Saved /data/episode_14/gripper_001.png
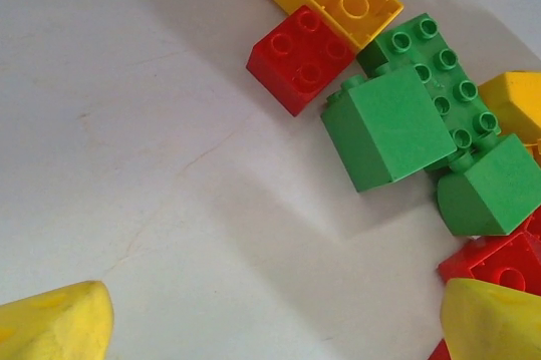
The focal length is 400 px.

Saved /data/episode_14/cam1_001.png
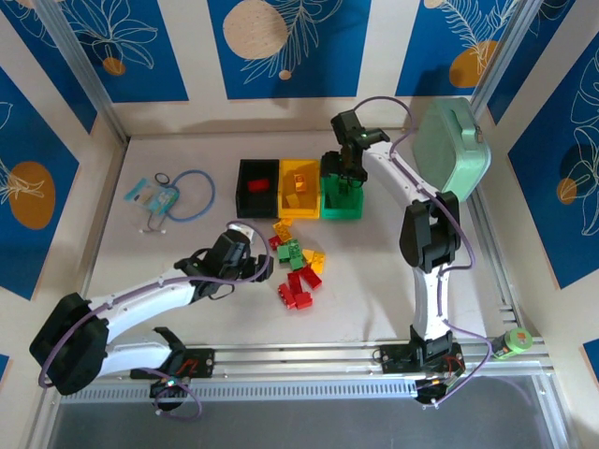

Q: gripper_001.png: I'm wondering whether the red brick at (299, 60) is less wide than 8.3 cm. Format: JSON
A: {"value": true}
